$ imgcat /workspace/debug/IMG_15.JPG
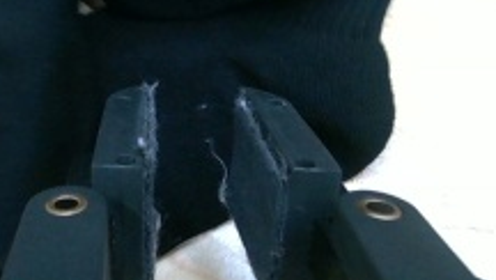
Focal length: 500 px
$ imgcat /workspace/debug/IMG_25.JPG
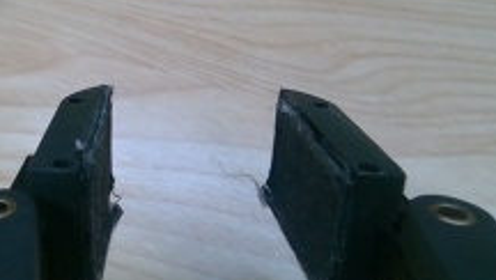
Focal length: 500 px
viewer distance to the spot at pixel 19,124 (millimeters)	160
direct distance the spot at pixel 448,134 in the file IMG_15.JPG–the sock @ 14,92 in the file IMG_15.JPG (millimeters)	123
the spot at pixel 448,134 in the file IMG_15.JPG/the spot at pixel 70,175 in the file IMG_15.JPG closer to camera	spot at pixel 70,175 in the file IMG_15.JPG
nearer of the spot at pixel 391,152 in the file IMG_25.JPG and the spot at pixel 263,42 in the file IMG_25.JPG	spot at pixel 391,152 in the file IMG_25.JPG
